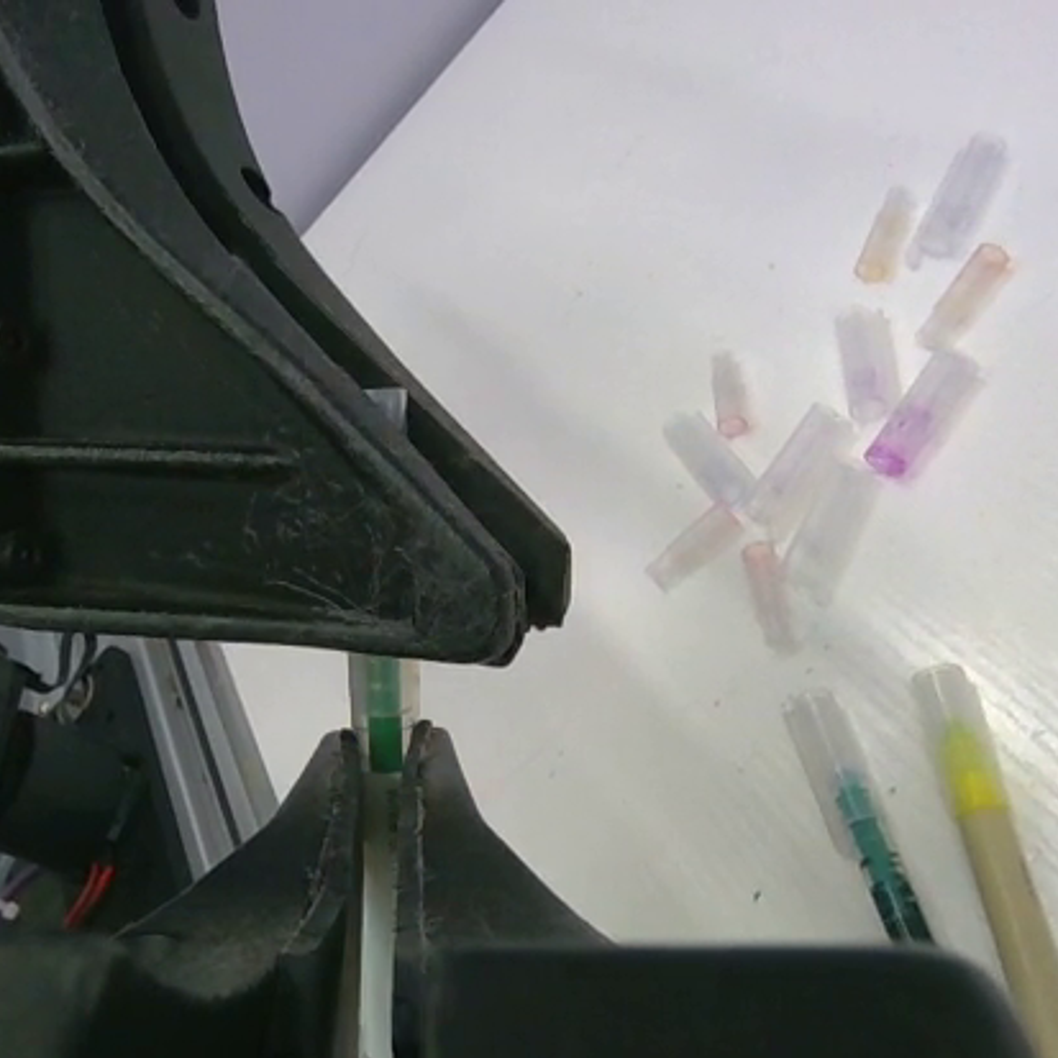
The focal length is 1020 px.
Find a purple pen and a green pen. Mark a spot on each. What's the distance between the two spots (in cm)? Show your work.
Purple pen: at (926, 411), depth ≈ 30.0 cm
Green pen: at (828, 754), depth ≈ 27.5 cm
Offset in the image plane ≈ 10.7 cm
Depth offset = 30.0 − 27.5 = 2.5 cm
Distance = √(offset in the image plane² + depth offset²) = √(10.7² + 2.5²) = 11.0 cm
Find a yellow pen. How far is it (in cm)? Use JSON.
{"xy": [954, 723], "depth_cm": 25.3}
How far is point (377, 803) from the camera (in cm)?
11.1
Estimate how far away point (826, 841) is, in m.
0.27
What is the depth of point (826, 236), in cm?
35.5
